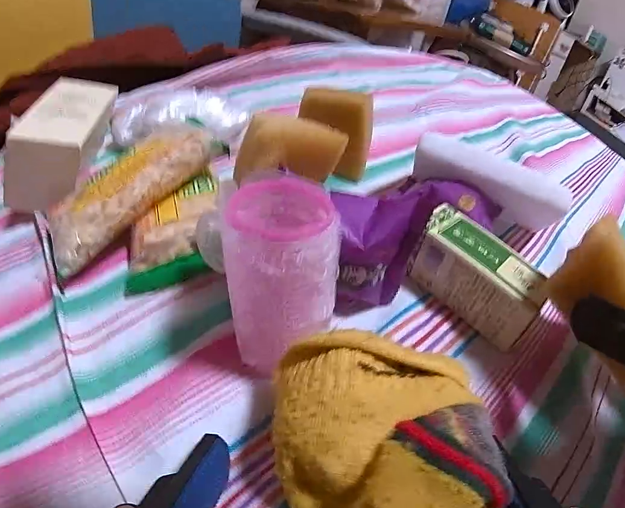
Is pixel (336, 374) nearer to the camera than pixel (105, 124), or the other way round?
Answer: pixel (336, 374)
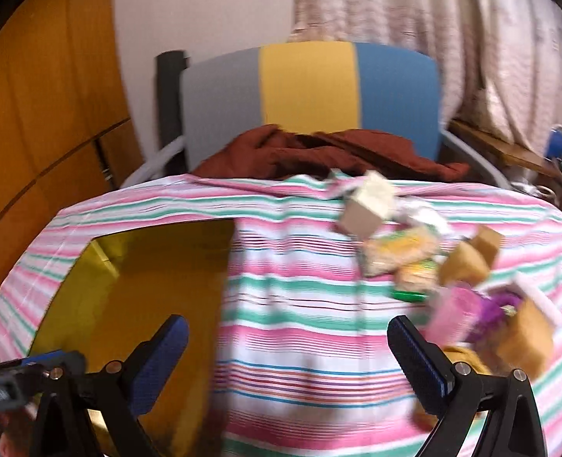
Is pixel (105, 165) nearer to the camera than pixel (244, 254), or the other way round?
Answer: pixel (244, 254)
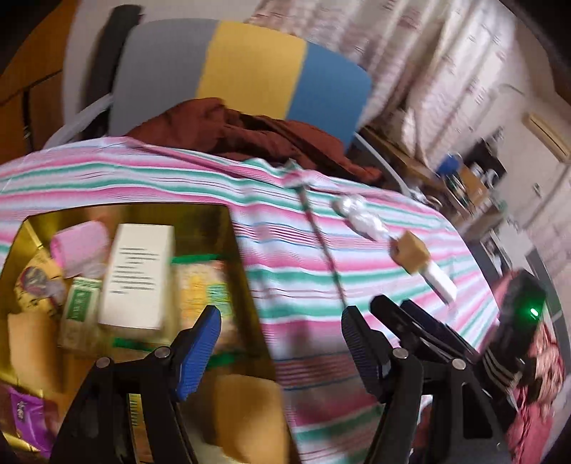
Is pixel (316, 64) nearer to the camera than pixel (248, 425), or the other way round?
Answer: pixel (248, 425)
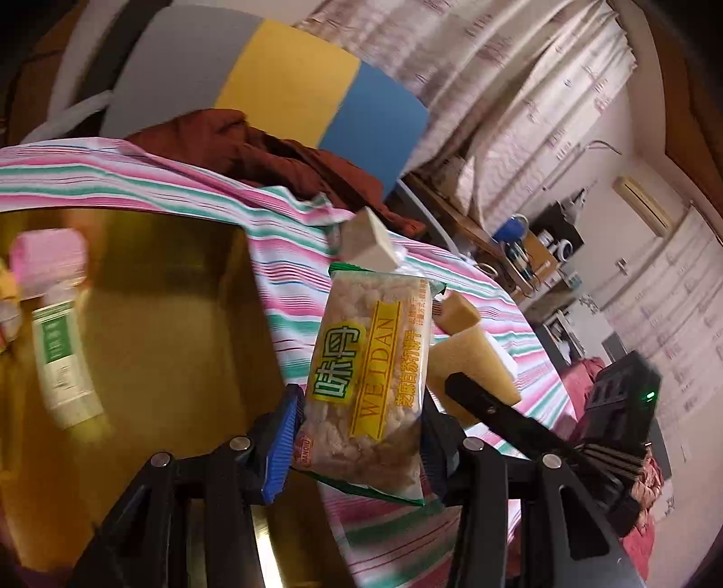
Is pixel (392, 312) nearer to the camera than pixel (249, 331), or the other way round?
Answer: pixel (392, 312)
